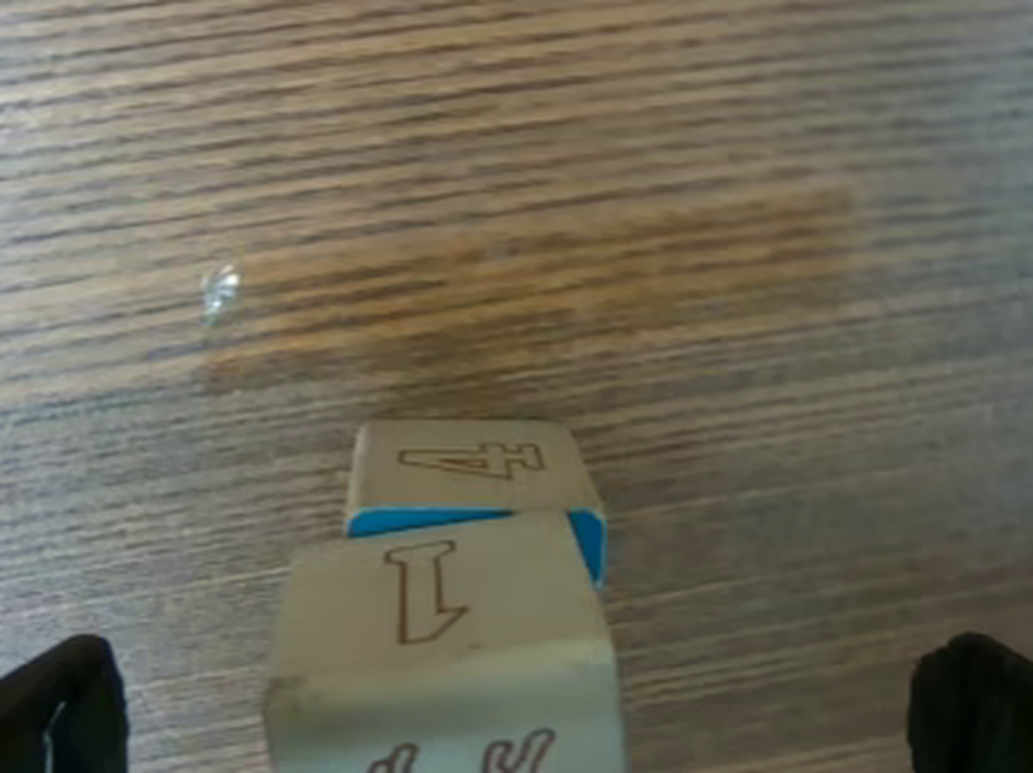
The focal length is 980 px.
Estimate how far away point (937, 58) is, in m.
0.14
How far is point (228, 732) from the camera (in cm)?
14.9
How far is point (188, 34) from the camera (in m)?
0.12
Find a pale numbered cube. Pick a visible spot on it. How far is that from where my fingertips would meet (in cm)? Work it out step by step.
Where the fingertips would meet: at (530, 688), depth: about 9.5 cm
Pale numbered cube: at (445, 696), depth: about 8.4 cm
Ahead = object depth - fingertip depth = 8.4 - 9.5 = -1.1 cm
Right of the fingertips: about -0.7 cm
Down from the fingertips: about -0.3 cm
Distance = sqrt(ahead^2 + right^2 + down^2) = sqrt((-1.1)^2 + (-0.7)^2 + (-0.3)^2) = 1.3 cm
